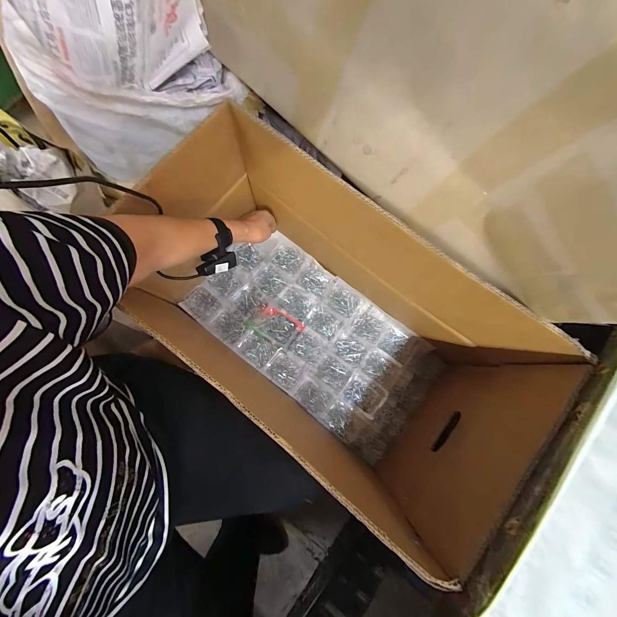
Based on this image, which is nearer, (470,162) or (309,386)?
(470,162)

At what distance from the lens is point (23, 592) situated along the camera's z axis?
186 mm

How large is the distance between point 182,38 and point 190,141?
103 mm

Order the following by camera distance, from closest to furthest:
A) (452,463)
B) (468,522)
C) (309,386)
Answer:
(468,522), (452,463), (309,386)

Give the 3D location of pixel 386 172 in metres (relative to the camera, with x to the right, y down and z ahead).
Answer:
(0.100, -0.174, 0.358)

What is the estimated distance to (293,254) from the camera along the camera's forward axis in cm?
68.1

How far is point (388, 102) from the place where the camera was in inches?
11.54

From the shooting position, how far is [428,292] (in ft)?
1.452

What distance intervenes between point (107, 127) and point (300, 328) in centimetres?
48.5

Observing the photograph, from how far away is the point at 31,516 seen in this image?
0.181 meters

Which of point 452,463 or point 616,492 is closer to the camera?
point 616,492

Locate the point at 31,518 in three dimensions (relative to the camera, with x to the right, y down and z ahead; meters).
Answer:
(-0.178, 0.135, 0.180)

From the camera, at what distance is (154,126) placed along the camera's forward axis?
40.2 cm

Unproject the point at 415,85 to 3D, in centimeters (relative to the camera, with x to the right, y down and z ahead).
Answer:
(10.2, -21.2, 26.5)

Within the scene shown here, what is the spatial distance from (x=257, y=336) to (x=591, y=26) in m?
0.603

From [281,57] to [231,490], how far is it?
2.051ft

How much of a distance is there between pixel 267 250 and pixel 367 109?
0.421 metres

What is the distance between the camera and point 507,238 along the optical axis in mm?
322

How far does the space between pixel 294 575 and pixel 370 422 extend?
2.468 feet

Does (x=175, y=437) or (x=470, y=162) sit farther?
(x=175, y=437)

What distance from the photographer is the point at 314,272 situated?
2.238 ft

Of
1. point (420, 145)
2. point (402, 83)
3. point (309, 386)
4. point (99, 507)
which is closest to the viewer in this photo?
point (99, 507)

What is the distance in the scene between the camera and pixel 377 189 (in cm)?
38.5
